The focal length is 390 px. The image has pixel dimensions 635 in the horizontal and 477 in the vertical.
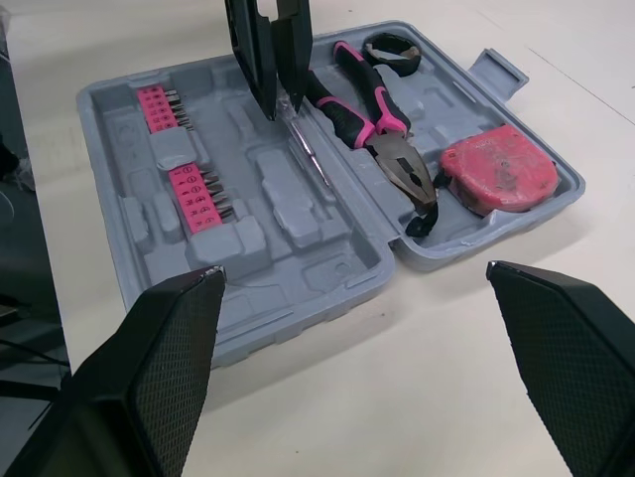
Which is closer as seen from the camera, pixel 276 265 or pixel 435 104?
pixel 276 265

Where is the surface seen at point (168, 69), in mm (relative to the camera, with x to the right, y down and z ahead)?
(-100, -111, 255)

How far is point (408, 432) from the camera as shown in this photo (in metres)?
0.159

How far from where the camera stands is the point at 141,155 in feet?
0.728

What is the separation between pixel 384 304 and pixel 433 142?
11.0 cm

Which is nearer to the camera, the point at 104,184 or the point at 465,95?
the point at 104,184

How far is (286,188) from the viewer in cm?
20.7

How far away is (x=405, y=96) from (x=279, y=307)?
0.168 metres

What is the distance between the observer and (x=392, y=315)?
186 mm

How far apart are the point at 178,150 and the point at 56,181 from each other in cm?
7.5

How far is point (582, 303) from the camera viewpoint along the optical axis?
0.226ft

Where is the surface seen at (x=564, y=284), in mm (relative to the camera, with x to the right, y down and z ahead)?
(47, 9, 74)

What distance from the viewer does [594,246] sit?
21.7 cm

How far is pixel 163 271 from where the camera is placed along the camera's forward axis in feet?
0.597

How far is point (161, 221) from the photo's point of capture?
0.193 metres

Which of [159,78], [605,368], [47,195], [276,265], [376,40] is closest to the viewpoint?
[605,368]

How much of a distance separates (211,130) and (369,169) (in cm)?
10.2

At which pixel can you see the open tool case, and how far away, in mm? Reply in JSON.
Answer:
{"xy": [249, 327], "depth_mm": 162}
